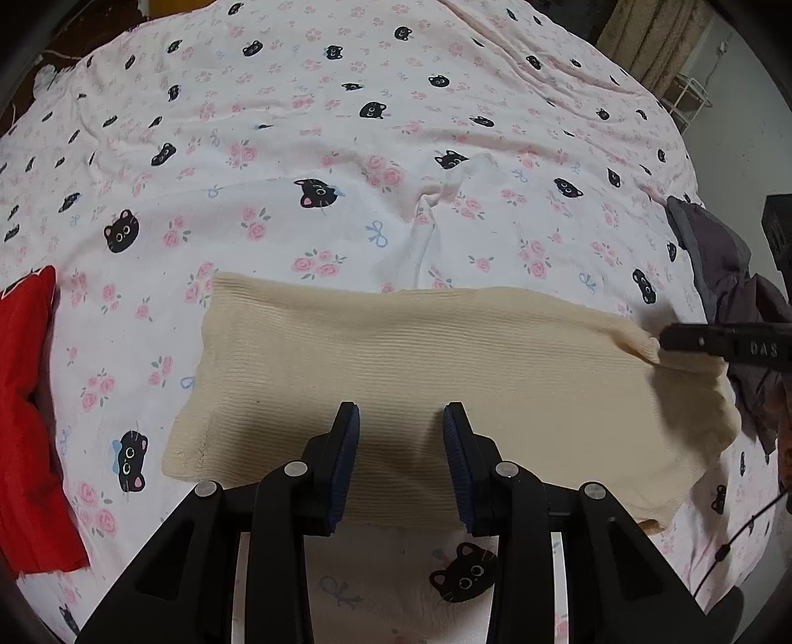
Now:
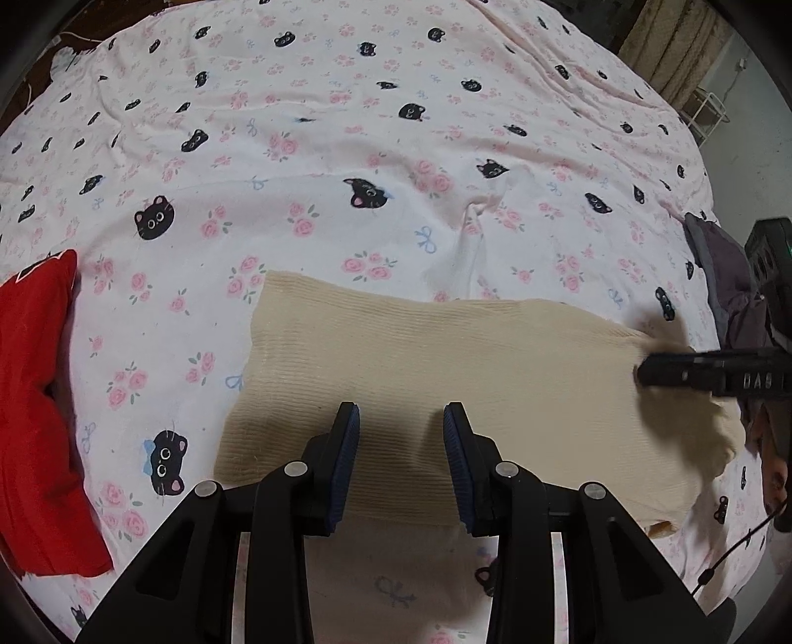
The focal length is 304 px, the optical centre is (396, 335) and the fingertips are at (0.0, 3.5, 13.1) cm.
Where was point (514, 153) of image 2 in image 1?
[476, 143]
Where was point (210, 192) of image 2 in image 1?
[170, 203]
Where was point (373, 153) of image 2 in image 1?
[326, 153]
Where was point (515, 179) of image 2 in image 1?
[474, 168]
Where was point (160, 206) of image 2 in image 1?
[126, 219]
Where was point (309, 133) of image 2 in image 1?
[266, 138]
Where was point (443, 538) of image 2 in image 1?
[396, 539]
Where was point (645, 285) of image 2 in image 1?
[621, 268]
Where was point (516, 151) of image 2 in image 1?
[477, 141]
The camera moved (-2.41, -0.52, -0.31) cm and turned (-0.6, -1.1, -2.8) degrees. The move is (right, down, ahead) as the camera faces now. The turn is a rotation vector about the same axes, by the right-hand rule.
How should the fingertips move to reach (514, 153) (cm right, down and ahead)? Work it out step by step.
Match in image 1: (476, 143)
Lens distortion: too large to triangulate
Depth by eye ≈ 23.6 cm
Right of the camera ≈ 11.2 cm
Down from the camera ≈ -17.2 cm
Offset = (right, down, depth) - fingertips = (11.2, -17.2, 23.6) - (0.0, 3.5, 13.1) = (11.2, -20.7, 10.5) cm
Between the fingers? no
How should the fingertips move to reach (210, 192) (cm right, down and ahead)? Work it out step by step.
Match in image 1: (170, 203)
Lens distortion: too large to triangulate
Depth by eye ≈ 15.3 cm
Right of the camera ≈ -12.0 cm
Down from the camera ≈ -9.2 cm
Offset = (right, down, depth) - fingertips = (-12.0, -9.2, 15.3) - (0.0, 3.5, 13.1) = (-12.0, -12.7, 2.2) cm
Between the fingers? no
